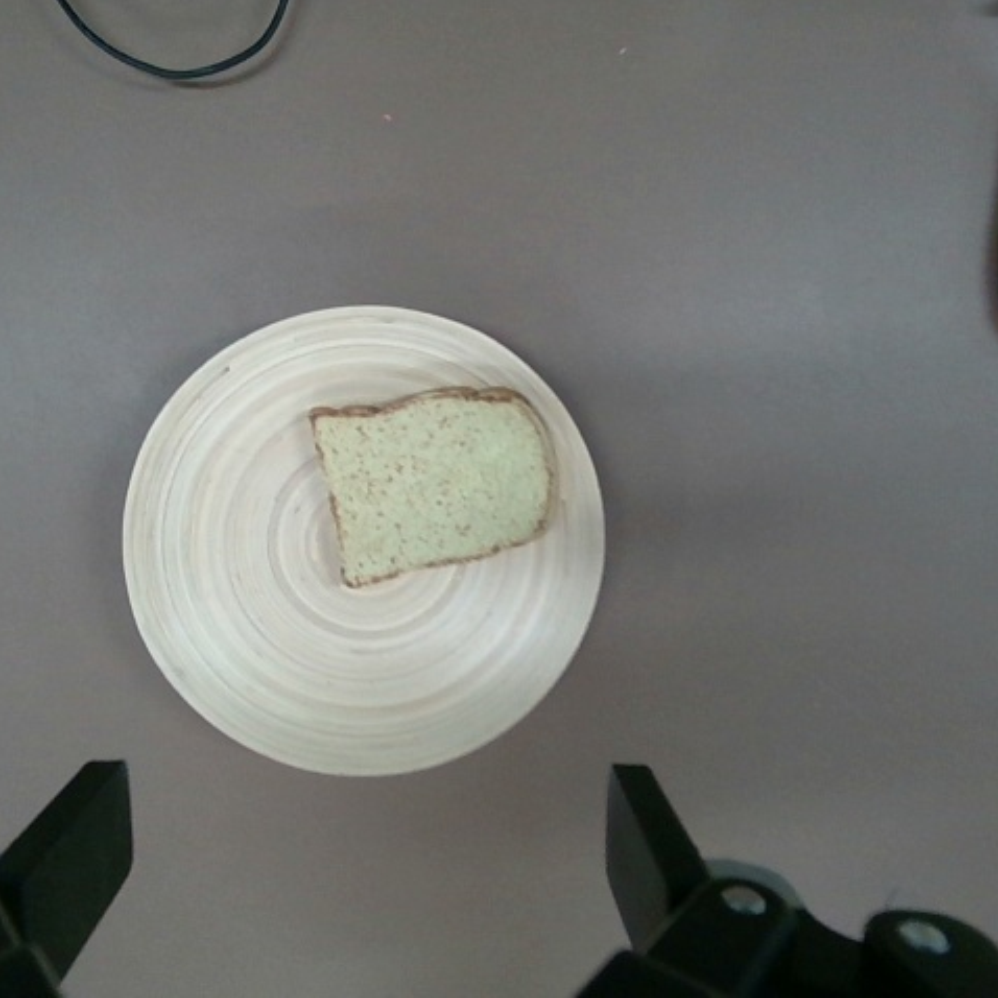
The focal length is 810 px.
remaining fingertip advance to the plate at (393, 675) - 37.9 centimeters
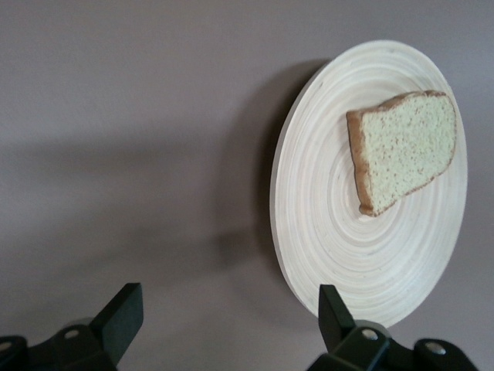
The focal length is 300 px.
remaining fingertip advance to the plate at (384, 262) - 19.2 centimeters
